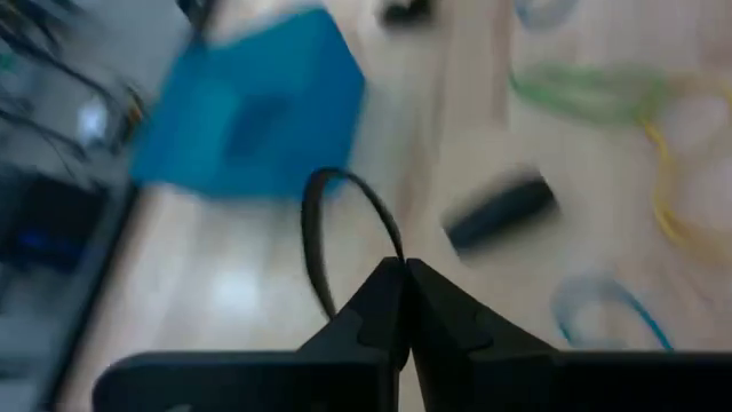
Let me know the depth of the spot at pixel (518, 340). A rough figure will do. Its depth is about 6 centimetres.
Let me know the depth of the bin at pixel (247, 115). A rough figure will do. Its depth is about 37 centimetres.
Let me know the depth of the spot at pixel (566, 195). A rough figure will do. Its depth is about 18 centimetres.
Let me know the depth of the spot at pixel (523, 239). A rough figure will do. Its depth is about 19 centimetres.
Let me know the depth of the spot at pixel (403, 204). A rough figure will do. Its depth is about 23 centimetres.
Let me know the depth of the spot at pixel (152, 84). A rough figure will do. Its depth is about 278 centimetres.
